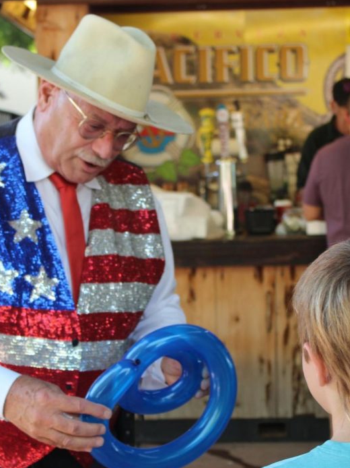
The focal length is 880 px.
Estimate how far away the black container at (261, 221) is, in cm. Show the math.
Opposite edges: (244, 221), (277, 221)
True span ≈ 19.1 cm
Span in pixels = 277 − 244 = 33 px
Distance from the camera = focal length × true span / span in pixels = 880 × 19.1 / 33 = 509.3 cm
